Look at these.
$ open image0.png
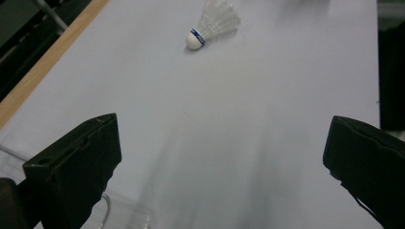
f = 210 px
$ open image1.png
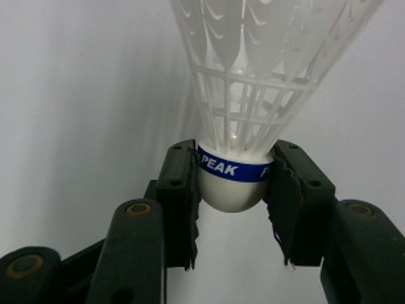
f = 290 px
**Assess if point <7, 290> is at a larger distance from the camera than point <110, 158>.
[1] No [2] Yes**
[1] No

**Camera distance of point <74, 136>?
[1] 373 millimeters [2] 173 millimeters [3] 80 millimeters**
[2] 173 millimeters

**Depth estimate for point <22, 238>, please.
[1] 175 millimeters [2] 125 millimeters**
[1] 175 millimeters

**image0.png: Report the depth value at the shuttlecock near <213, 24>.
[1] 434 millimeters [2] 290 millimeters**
[2] 290 millimeters

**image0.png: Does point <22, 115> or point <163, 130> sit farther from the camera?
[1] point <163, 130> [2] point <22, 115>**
[2] point <22, 115>

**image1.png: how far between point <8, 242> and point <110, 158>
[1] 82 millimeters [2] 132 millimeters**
[1] 82 millimeters

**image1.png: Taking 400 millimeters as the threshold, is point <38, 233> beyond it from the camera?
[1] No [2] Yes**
[1] No

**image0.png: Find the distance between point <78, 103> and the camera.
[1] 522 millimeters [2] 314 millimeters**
[2] 314 millimeters

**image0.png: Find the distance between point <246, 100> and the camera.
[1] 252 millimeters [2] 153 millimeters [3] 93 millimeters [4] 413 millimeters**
[1] 252 millimeters

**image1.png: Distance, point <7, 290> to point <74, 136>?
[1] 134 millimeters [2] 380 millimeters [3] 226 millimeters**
[1] 134 millimeters

